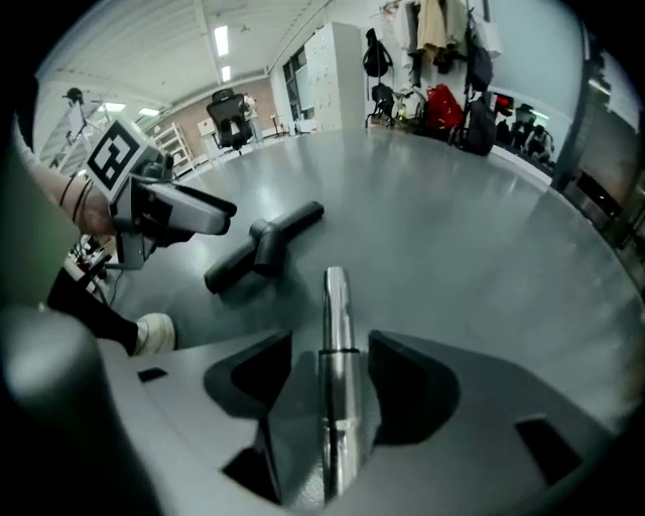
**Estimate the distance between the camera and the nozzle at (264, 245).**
8.4 in.

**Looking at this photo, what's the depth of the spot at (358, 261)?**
9.6 in.

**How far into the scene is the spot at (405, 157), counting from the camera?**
23.9 in.

